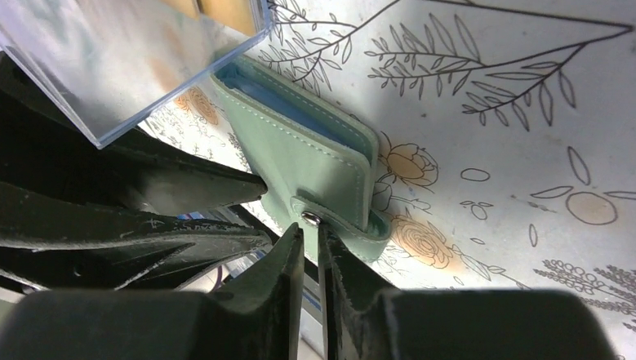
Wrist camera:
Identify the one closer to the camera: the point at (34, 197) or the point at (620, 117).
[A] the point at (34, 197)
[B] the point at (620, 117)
[B]
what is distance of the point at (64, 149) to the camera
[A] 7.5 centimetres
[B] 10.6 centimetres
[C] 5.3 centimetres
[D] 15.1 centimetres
[D]
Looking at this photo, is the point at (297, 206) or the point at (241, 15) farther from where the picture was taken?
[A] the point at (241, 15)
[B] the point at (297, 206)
[B]
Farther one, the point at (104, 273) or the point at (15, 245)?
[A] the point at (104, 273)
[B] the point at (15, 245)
[A]
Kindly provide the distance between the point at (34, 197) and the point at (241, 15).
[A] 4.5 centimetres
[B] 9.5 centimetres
[B]
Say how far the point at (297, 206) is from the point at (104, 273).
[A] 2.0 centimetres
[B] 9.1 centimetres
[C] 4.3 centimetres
[B]
